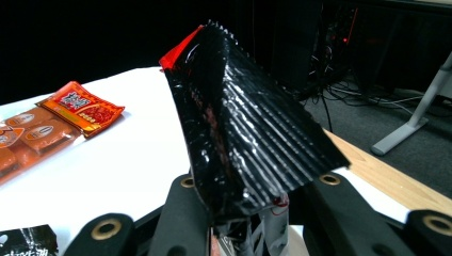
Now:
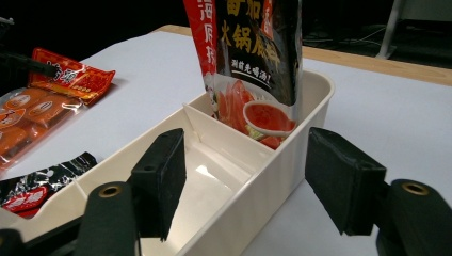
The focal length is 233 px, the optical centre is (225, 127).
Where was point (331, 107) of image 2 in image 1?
hidden
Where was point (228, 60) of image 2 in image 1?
hidden
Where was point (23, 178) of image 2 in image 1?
out of view
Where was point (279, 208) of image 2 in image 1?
out of view
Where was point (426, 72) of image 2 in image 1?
out of view
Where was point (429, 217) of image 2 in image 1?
on the gripper
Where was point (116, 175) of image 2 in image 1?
out of view
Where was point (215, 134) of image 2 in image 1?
out of view
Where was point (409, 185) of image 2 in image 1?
on the gripper
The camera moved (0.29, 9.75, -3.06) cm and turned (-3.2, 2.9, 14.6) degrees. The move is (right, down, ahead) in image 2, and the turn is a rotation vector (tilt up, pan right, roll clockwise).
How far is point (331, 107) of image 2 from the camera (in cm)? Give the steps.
Match in image 1: hidden, so can't triangulate
Estimated depth ≈ 28.9 cm
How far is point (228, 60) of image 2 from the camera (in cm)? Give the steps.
Match in image 1: hidden, so can't triangulate
Estimated depth ≈ 18.5 cm
